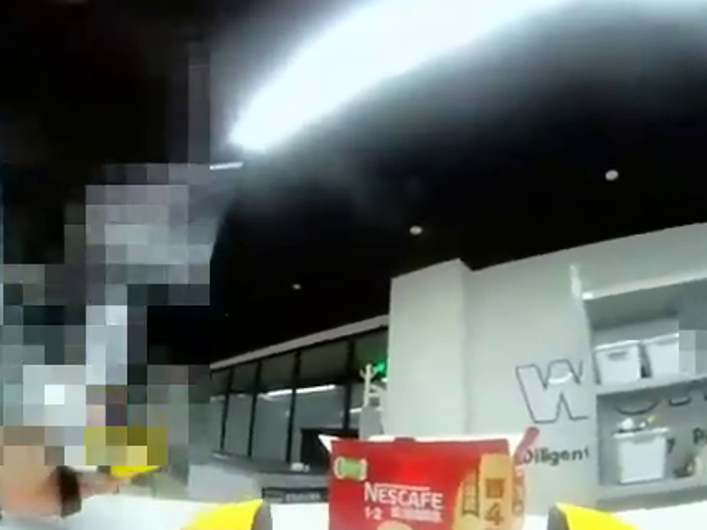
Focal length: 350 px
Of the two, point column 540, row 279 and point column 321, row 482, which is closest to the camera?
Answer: point column 321, row 482
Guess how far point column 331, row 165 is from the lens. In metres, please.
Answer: 2.30
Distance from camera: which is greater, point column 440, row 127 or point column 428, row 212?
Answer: point column 428, row 212
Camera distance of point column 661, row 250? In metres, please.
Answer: 1.92
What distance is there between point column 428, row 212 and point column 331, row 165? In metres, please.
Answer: 0.80
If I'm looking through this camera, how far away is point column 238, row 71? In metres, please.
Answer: 1.69
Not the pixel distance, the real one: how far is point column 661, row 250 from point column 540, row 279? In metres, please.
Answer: 1.07
